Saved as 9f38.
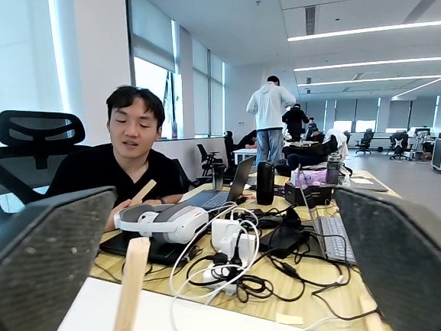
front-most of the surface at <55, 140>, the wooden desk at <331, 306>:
The wooden desk at <331, 306>
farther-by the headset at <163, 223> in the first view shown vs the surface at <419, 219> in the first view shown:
587 millimeters
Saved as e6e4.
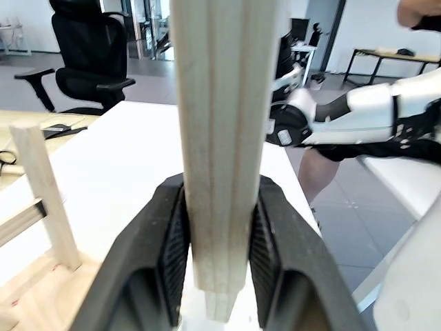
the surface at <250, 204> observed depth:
67 millimeters
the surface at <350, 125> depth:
302 millimeters
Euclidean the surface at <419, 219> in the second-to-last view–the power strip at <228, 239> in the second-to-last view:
563 millimeters
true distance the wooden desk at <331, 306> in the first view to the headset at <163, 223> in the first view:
447 millimeters
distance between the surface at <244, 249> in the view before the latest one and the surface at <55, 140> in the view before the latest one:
1106 millimeters
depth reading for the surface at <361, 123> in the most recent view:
297 millimeters
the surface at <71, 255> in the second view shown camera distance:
315 millimeters
